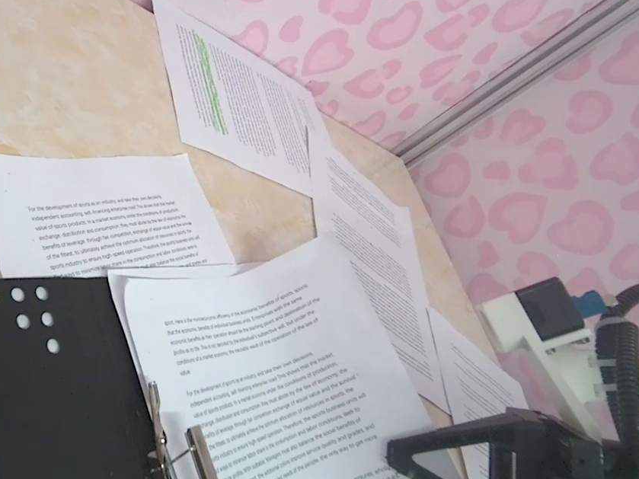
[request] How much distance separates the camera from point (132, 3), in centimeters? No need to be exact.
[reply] Around 50 cm.
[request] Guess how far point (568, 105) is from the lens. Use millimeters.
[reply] Around 885 mm.
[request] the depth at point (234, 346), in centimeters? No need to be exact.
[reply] Around 37 cm.
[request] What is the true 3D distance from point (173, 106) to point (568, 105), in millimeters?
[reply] Around 635 mm.
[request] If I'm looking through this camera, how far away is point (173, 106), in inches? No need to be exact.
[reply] Around 18 in.
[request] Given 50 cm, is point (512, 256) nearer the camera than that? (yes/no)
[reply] No.
